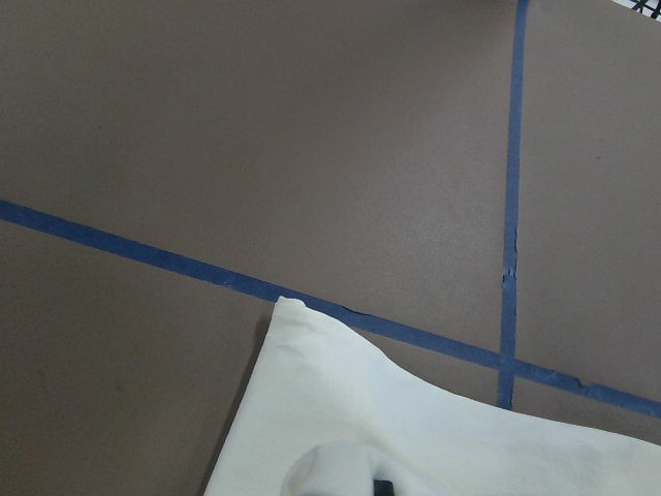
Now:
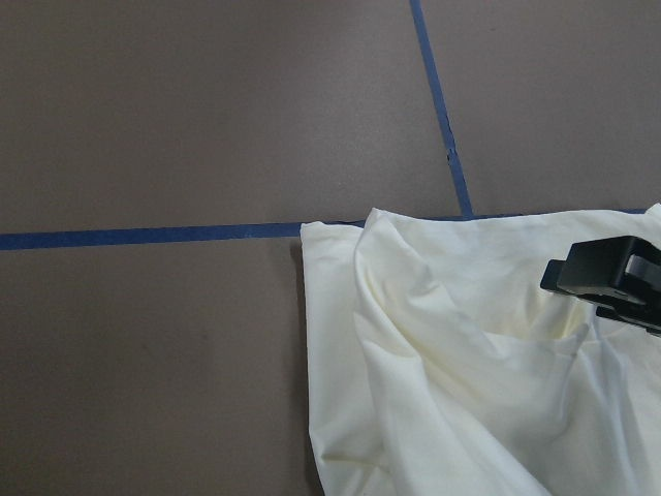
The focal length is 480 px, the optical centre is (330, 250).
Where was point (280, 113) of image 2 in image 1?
[322, 165]
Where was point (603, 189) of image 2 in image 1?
out of view
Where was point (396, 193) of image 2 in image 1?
[424, 298]
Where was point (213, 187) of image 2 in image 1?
[212, 217]
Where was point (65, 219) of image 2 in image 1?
[32, 194]
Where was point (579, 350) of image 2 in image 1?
out of view
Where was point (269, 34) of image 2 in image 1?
[343, 85]
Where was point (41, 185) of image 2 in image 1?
[28, 151]
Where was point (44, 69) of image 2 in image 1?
[95, 45]
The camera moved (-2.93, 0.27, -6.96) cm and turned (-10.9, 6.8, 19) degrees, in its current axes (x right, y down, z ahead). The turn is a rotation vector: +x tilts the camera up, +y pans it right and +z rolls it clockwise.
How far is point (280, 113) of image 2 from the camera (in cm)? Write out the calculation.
Match in image 1: (322, 165)
Lens distortion: small
Corrected for the turn = (322, 165) rotated by (10.9, -6.8, -19) degrees = (219, 84)
Disparity in x = 219 - 280 = -61 px
Pixels from centre = 219 - 330 = -111 px
Depth = (focal length · move right - pixels from centre · move ahead) / disparity = (480 · (-2.93) - (-111) · (-6.96)) / (-61) = (-1406.4 - 772.56) / (-61) = -2178.96 / (-61) = 35.7 cm
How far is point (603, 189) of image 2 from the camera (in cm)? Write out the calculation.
Match in image 1: out of view, so can't triangulate
Depth ≈ 41.0 cm
